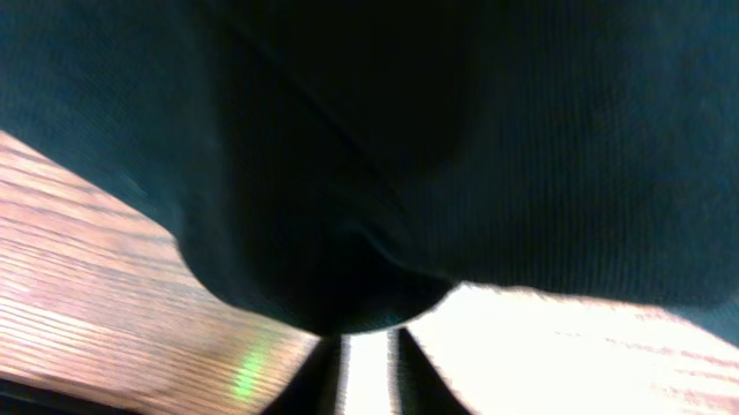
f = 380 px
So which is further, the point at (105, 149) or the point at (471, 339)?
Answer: the point at (471, 339)
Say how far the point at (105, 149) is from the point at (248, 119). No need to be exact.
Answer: 4 centimetres
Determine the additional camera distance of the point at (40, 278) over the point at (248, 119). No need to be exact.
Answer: 5 centimetres
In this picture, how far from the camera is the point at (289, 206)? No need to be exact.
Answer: 10 centimetres
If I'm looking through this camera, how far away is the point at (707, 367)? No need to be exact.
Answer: 13 centimetres
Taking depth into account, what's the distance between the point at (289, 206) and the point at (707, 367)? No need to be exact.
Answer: 15 centimetres
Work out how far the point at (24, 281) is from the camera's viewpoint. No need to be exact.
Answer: 14 centimetres
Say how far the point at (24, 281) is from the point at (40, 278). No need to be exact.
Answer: 1 centimetre
